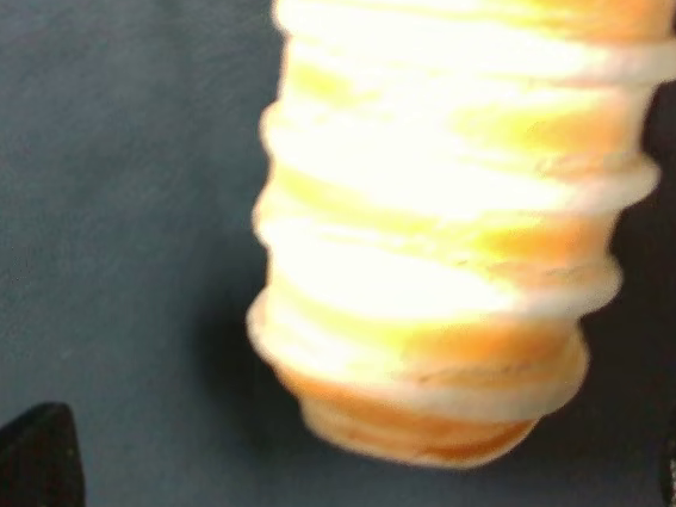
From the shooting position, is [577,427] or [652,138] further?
[577,427]

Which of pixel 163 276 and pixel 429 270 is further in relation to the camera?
pixel 163 276

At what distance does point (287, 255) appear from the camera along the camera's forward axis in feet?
0.393

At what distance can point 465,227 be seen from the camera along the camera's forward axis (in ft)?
0.354

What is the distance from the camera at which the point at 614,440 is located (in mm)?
169

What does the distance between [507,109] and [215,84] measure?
0.062 meters

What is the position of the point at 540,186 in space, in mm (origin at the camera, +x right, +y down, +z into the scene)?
(29, -10, 104)

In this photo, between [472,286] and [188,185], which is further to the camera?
[188,185]

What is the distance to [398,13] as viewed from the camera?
98mm

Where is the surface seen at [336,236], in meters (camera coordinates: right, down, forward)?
(0.000, -0.003, 0.113)

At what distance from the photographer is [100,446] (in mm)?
169

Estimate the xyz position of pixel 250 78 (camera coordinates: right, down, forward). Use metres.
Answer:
(-0.017, -0.033, 0.139)

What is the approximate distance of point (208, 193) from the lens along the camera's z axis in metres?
0.147

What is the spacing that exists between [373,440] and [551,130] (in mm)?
61

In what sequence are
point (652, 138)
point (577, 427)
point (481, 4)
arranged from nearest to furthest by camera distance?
point (481, 4) < point (652, 138) < point (577, 427)

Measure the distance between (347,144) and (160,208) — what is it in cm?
5.5

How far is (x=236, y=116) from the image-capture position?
14.2 cm

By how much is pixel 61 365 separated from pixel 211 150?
6.0 centimetres

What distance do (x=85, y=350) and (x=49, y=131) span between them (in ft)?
0.158

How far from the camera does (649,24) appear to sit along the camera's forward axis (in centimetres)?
10.1

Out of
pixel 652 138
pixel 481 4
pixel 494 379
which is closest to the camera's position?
pixel 481 4

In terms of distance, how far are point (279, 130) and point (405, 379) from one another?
0.148ft

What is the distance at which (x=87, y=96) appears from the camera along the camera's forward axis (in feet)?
0.460
